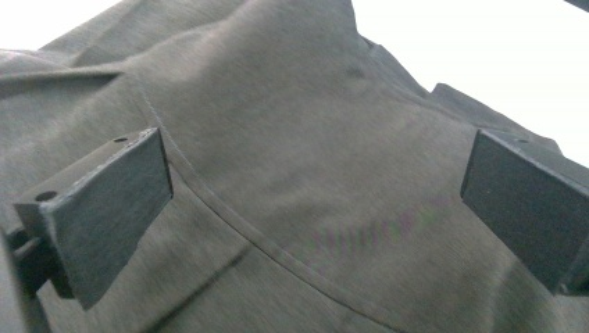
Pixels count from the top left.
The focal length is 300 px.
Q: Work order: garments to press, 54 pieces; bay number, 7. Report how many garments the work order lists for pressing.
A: 54 pieces
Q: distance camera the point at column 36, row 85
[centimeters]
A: Roughly 13.6 cm.
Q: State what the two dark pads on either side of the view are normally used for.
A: Gripping objects
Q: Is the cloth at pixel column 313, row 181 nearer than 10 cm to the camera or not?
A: Nope.
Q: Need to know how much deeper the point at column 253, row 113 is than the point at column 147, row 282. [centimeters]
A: The point at column 253, row 113 is farther by 3.2 cm.
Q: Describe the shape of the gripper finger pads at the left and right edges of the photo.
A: Flat and blocky
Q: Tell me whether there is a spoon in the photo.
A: No, there is no spoon in the photo.
